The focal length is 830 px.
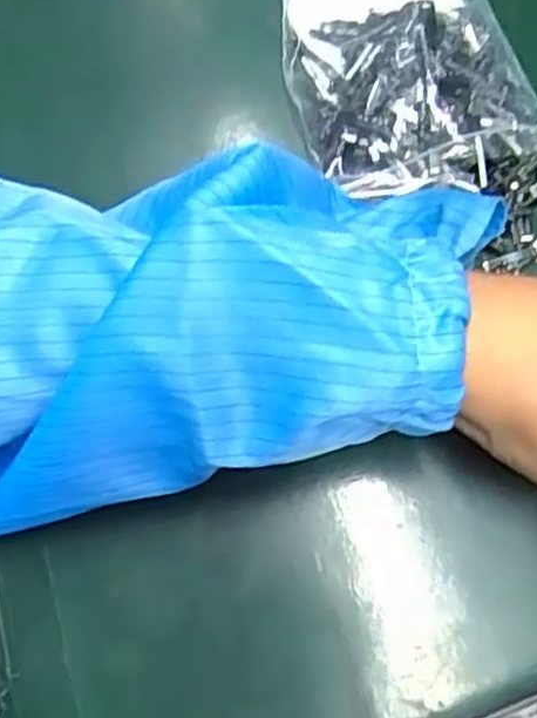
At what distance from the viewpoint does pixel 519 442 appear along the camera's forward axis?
8.80 inches

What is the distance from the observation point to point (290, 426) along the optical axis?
0.731ft

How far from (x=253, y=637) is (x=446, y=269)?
13.3 centimetres

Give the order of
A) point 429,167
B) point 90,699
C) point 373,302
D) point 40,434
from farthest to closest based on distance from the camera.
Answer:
1. point 429,167
2. point 90,699
3. point 40,434
4. point 373,302

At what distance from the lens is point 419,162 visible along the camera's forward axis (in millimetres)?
294

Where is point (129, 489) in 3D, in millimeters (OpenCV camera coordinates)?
(-41, 38, 251)

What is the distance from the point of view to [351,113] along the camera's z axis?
302 mm

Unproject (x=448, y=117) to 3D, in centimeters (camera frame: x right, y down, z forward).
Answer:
(6.4, -8.6, 29.1)

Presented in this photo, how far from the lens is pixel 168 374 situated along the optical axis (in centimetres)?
22.1

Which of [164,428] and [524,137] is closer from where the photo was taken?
[164,428]

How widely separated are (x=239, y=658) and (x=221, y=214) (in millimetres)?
142

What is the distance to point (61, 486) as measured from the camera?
0.246 m

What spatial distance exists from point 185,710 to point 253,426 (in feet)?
0.326

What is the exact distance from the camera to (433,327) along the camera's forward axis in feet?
0.701

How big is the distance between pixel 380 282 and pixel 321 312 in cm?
1.8

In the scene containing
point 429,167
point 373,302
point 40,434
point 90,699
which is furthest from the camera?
point 429,167

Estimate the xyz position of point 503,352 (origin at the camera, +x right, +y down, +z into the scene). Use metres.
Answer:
(0.062, -0.002, 0.216)

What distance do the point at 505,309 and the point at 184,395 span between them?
89mm

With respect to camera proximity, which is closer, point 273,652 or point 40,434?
point 40,434

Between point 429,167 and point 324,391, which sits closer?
point 324,391

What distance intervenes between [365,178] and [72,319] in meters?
0.121

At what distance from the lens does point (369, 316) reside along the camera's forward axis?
21.0cm

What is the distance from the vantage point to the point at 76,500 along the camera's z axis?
0.251 metres
